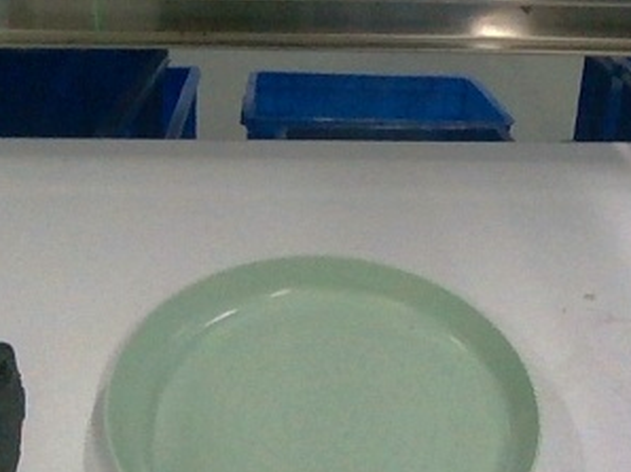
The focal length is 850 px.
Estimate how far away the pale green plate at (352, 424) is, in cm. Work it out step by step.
Physical size ≈ 18.2 cm
Endpoints: (100, 424), (541, 424)
Apparent size = 541 − 100 = 441 px
Distance = focal length × physical size ÷ apparent size = 850 × 18.2 ÷ 441 = 35.1 cm
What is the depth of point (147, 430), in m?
0.361
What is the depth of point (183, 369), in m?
0.396
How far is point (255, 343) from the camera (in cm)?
41.2
